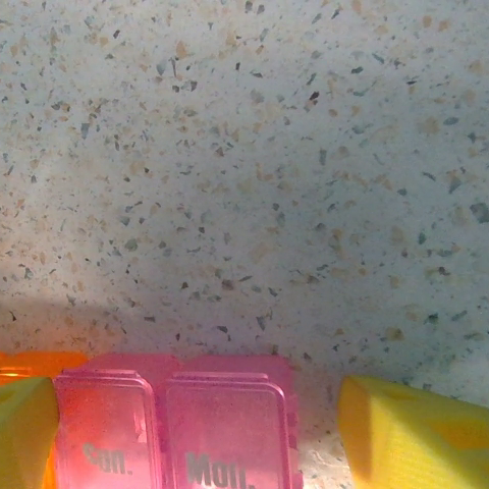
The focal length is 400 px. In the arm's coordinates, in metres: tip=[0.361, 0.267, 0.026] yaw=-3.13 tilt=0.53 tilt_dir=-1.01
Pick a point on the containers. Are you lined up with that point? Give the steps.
Containers: at (173, 429)
Spot straight below the gripper: (195, 396)
Offset right in the picture: about -0.003 m
Offset up in the picture: about -0.003 m
Picture right, in the arm's axes = (cos(yaw), sin(yaw)) = (cos(-3.13), sin(-3.13)) = (-1.000, -0.012)
Picture up, in the arm's axes = (-sin(yaw), cos(yaw)) = (0.012, -1.000)
Move = offset right * picture right + offset up * picture up = -0.003 * (-1.000, -0.012) + (-0.003) * (0.012, -1.000) = (0.003, 0.003) m
New position = tip + move = (0.361, 0.267) + (0.003, 0.003) = (0.364, 0.270) m
Distance to move = sqrt(0.003^2 + 0.003^2) = 0.004 m
Lined up (within 0.02 m)? 0.004 < 0.02, so yes
